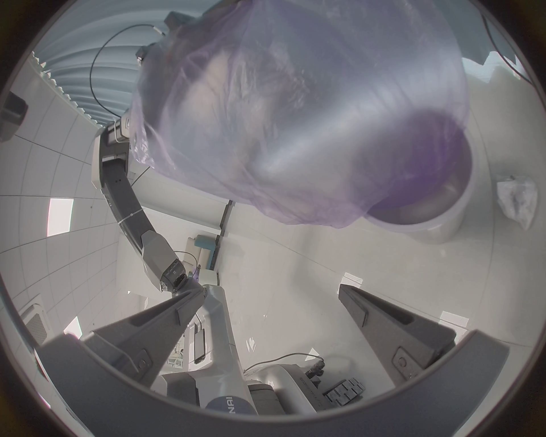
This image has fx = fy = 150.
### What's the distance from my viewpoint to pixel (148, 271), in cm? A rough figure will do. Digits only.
29

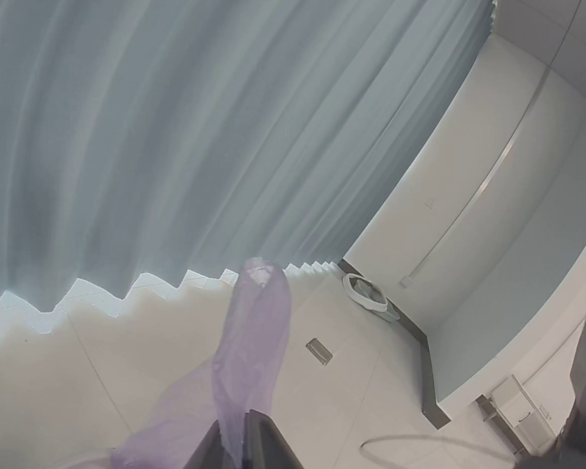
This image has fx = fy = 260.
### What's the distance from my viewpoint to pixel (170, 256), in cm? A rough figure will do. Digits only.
71

